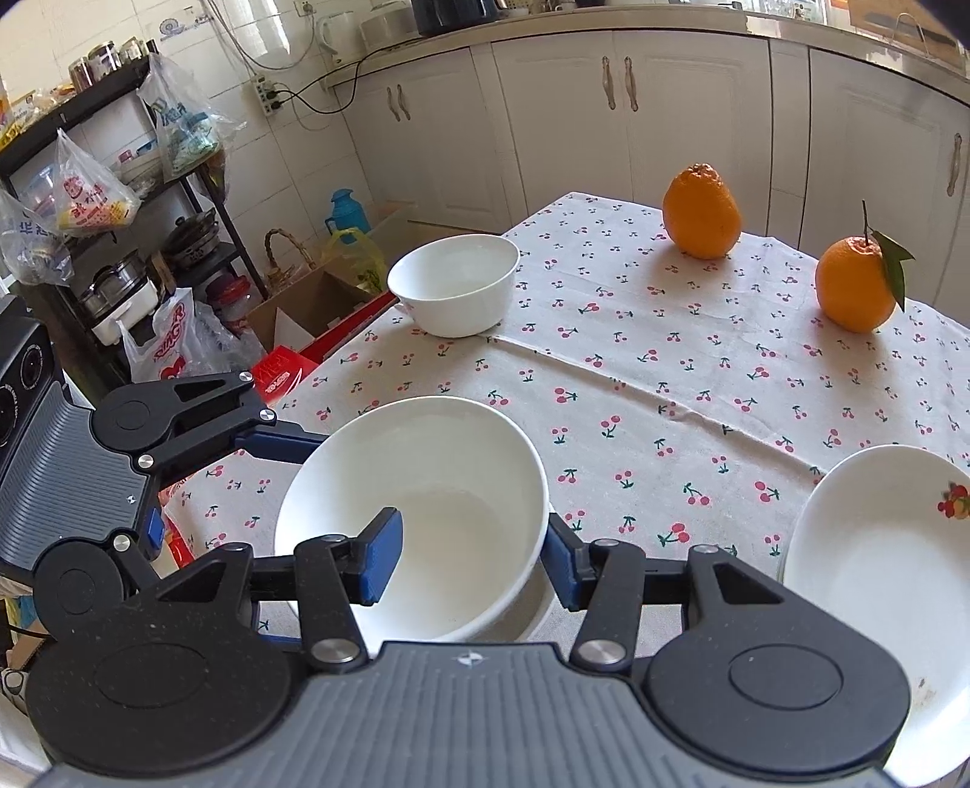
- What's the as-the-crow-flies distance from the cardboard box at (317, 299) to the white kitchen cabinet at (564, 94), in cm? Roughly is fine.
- approximately 85 cm
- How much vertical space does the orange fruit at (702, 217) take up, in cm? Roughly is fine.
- approximately 9 cm
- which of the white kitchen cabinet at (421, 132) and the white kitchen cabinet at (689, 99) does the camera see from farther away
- the white kitchen cabinet at (421, 132)
